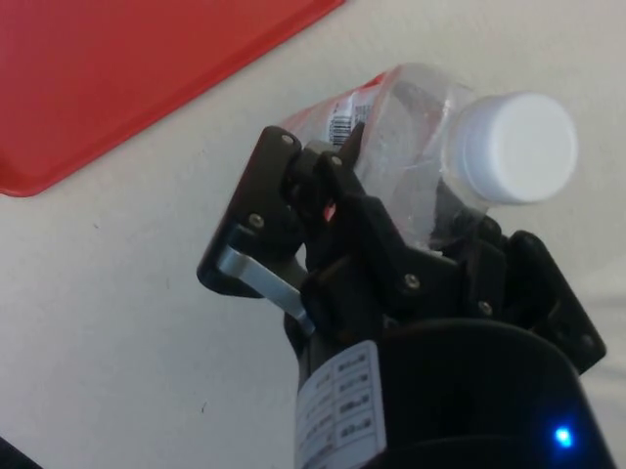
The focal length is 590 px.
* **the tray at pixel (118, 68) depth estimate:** 17.9 inches
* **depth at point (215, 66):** 17.9 inches
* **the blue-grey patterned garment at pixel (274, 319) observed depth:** blue-grey patterned garment not found
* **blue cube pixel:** no blue cube in this image
